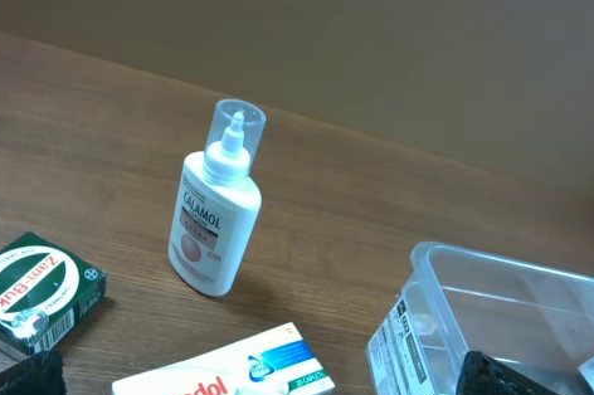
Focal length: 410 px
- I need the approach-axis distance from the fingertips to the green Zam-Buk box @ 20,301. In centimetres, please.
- Along where the gripper points, the separation between its tips and the green Zam-Buk box @ 20,301 is 11.7 cm.
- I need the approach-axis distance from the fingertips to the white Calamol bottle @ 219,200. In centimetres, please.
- Along where the gripper points, the separation between its tips and the white Calamol bottle @ 219,200 is 16.0 cm.
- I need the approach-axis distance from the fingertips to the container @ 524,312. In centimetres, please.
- Along where the gripper points, the separation between its tips and the container @ 524,312 is 15.3 cm.
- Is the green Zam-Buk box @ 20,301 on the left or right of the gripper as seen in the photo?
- With respect to the fingers, the green Zam-Buk box @ 20,301 is located on the left.
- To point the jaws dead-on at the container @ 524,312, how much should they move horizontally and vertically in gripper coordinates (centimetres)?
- The in-plane displacement from the gripper axis to the container @ 524,312 amounts to 17.7 cm right and 10.2 cm down.
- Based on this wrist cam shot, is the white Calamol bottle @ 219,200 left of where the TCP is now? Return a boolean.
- true
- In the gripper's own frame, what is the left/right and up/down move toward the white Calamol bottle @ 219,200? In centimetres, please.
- The sideways and vertical offset from the gripper's axis to the white Calamol bottle @ 219,200 is 2.8 cm left and 2.3 cm down.
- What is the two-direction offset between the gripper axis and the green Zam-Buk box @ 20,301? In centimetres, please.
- Aligning the claw with the green Zam-Buk box @ 20,301 in the gripper frame takes 13.9 cm left and 6.7 cm down.
